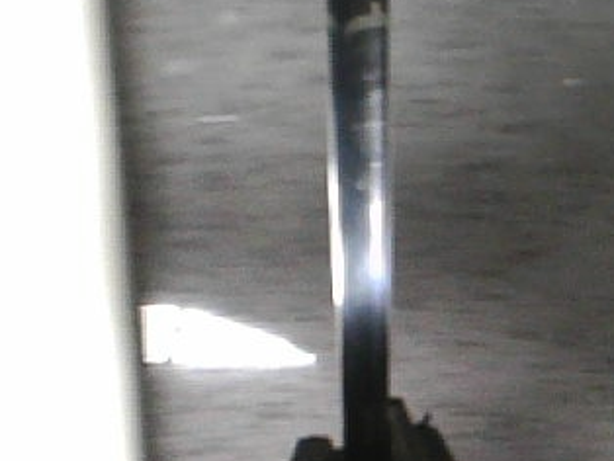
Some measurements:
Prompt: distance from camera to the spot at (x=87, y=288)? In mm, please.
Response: 194

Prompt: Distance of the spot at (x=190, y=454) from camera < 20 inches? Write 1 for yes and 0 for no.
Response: 1

